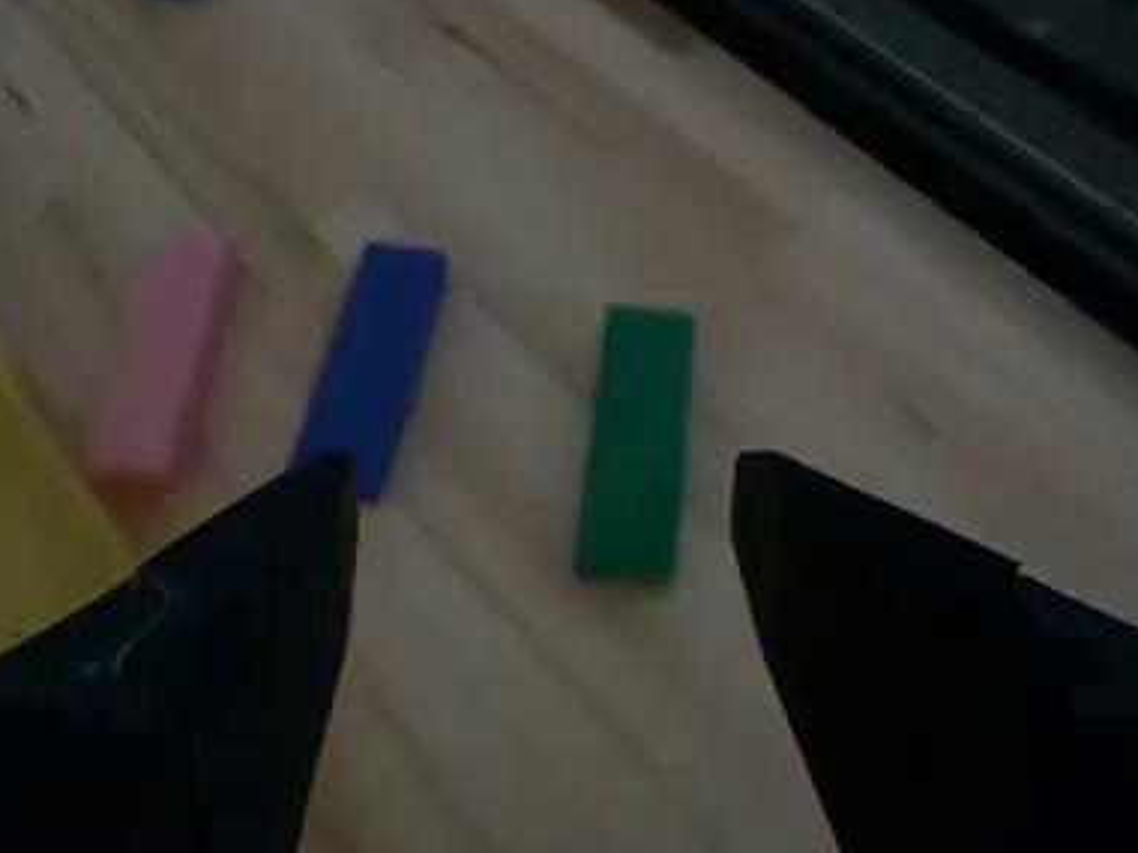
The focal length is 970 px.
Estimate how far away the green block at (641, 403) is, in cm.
27.0
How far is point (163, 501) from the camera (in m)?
0.267
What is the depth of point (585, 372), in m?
0.282
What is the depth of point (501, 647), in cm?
24.4
